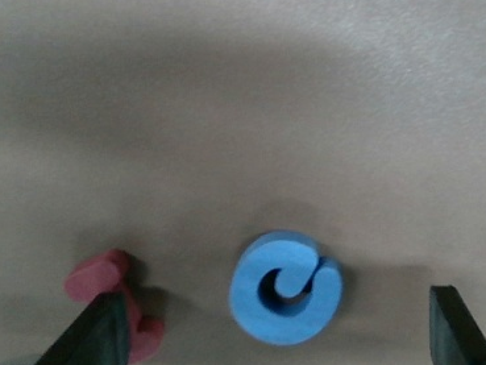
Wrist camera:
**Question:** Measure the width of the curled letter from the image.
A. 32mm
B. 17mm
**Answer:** A

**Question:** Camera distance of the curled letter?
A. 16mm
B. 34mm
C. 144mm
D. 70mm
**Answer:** C

